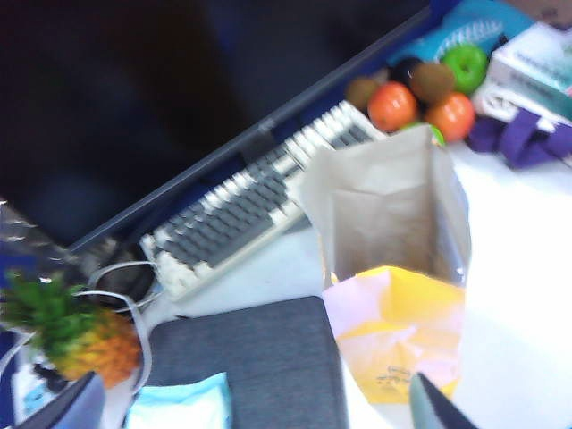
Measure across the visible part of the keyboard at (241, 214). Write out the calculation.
Physical size ≈ 43.2 cm
Edge pixels: (156, 273), (372, 126)
Apparent size = √((372 − 156)² + (273 − 126)²) = 261 px
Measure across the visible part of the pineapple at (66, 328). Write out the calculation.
Physical size ≈ 20.0 cm
Edge pixels: (8, 288), (131, 373)
Apparent size = √((131 − 8)² + (373 − 288)²) = 150 px
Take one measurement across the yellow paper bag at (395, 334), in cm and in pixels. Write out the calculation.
Physical size ≈ 9.3 cm
Edge pixels: (334, 334), (459, 334)
Apparent size = 459 − 334 = 125 px
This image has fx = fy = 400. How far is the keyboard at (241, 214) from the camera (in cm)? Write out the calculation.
Depth = focal length × physical size / apparent size = 400 × 43.2 / 261 = 66.2 cm
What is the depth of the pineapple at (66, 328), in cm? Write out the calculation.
Depth = focal length × physical size / apparent size = 400 × 20.0 / 150 = 53.3 cm
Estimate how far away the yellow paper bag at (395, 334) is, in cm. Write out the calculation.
Depth = focal length × physical size / apparent size = 400 × 9.3 / 125 = 29.8 cm
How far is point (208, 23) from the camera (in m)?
0.45
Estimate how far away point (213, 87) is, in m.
0.50
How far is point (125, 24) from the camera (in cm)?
40.5
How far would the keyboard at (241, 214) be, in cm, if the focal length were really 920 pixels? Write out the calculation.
Depth = focal length × physical size / apparent size = 920 × 43.2 / 261 = 152.3 cm
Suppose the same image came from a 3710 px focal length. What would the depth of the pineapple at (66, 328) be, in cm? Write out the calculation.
Depth = focal length × physical size / apparent size = 3710 × 20.0 / 150 = 494.7 cm
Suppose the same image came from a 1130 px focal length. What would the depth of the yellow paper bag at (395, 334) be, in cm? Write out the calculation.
Depth = focal length × physical size / apparent size = 1130 × 9.3 / 125 = 84.1 cm
